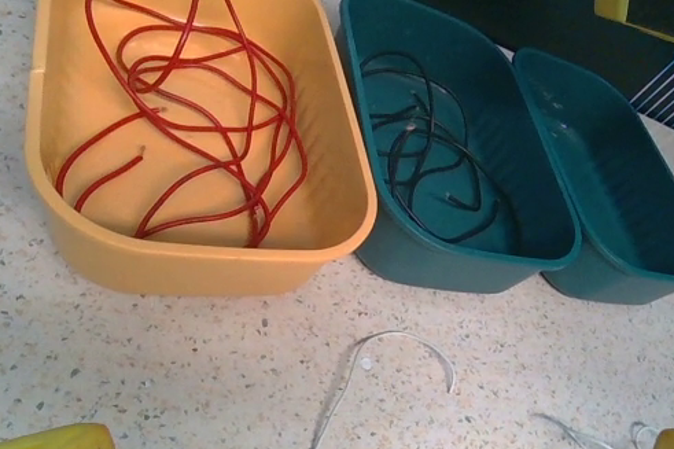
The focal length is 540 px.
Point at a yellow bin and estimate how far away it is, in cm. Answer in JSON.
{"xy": [198, 260], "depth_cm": 22.8}
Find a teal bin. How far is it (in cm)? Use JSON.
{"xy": [530, 236], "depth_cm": 40.0}
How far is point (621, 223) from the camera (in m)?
0.518
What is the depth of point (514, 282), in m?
0.358
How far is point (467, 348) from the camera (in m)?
0.355
